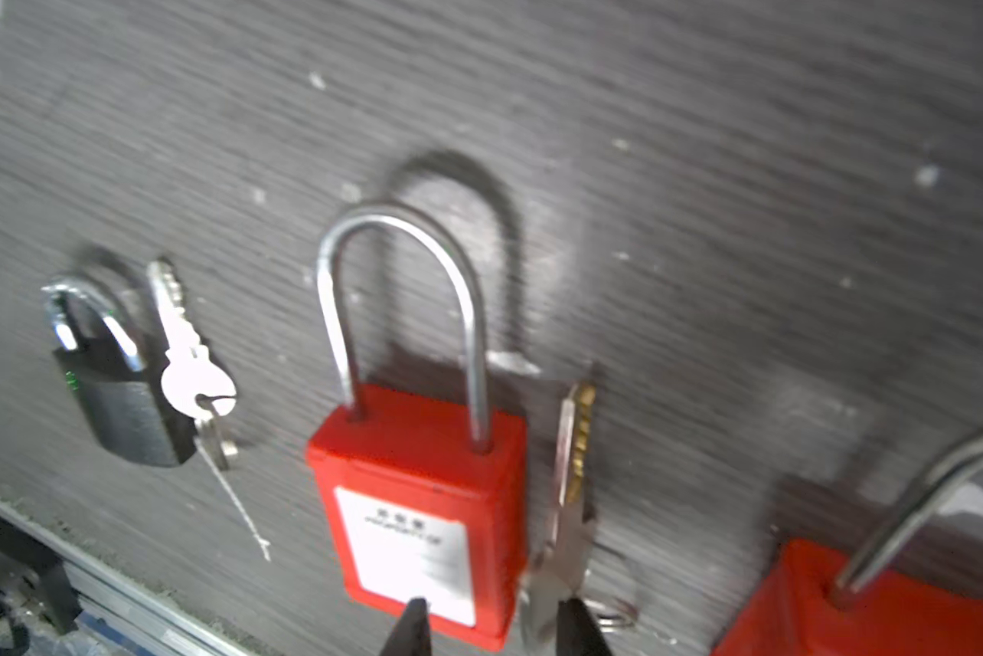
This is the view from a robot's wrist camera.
- Could you check if the red padlock near (418, 503) is to the left or right of the key near (566, 503) in this image?
- left
- As seen in this image, should the gripper go down or up to line up with the key near (566, 503)?
- up
